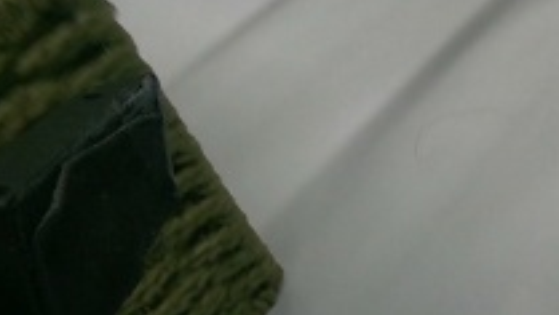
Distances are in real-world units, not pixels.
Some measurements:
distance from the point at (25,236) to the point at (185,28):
10 inches
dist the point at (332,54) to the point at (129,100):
7 inches
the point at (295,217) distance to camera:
8 inches
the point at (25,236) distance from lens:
3 inches
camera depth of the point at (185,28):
12 inches
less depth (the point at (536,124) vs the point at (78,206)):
the point at (78,206)
